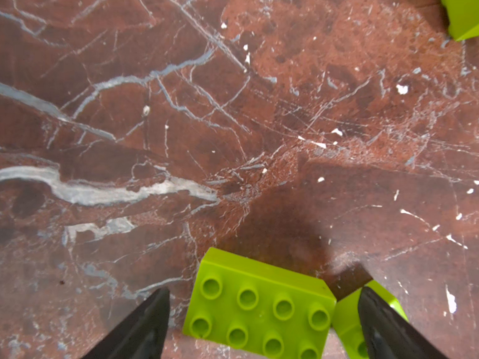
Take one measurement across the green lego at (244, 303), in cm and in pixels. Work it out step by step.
Actual size ~ 6.1 cm
Edges: (193, 289), (329, 327)
Apparent size = sqrt((329 - 193)**2 + (327 - 289)**2) = 141 px
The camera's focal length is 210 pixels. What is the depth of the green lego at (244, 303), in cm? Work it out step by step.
Distance from the camera = focal length * actual size / apparent size = 210 * 6.1 / 141 = 9.1 cm
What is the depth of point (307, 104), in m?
0.113
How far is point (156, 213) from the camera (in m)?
0.110
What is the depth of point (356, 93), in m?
0.114
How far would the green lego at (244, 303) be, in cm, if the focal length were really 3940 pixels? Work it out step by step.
Distance from the camera = focal length * actual size / apparent size = 3940 * 6.1 / 141 = 170.5 cm
